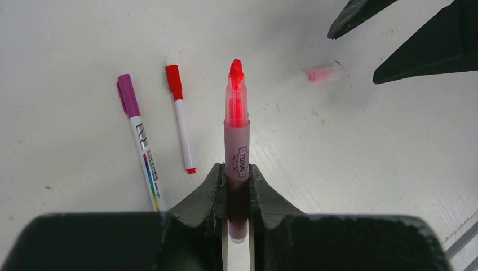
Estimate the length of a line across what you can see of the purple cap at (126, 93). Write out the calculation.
True size ≈ 4.0 cm
Endpoints: (121, 75), (133, 116)
Size in pixels = √((133 - 121)² + (116 - 75)²) = 43 px
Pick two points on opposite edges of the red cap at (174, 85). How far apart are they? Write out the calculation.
True size ≈ 3.3 cm
Endpoints: (171, 65), (177, 99)
Size in pixels = √((177 - 171)² + (99 - 65)²) = 35 px
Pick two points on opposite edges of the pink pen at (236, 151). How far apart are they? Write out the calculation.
True size ≈ 1.0 cm
Endpoints: (225, 151), (248, 151)
Size in pixels = 248 - 225 = 23 px
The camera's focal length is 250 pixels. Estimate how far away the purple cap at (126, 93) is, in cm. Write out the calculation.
Depth = focal length × true size / size in pixels = 250 × 4.0 / 43 = 23.3 cm
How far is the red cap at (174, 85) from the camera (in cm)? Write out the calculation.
Depth = focal length × true size / size in pixels = 250 × 3.3 / 35 = 23.6 cm
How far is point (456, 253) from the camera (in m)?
0.28
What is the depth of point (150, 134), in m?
0.23
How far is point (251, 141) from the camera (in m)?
0.25
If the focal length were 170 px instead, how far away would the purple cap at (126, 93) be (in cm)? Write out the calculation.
Depth = focal length × true size / size in pixels = 170 × 4.0 / 43 = 15.8 cm
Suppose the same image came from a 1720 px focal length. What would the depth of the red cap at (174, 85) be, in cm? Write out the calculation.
Depth = focal length × true size / size in pixels = 1720 × 3.3 / 35 = 162.2 cm
